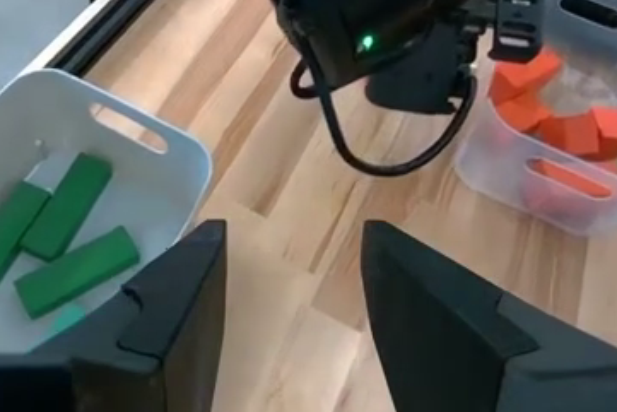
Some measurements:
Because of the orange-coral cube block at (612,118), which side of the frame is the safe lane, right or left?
left

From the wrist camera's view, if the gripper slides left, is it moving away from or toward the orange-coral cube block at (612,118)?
away from

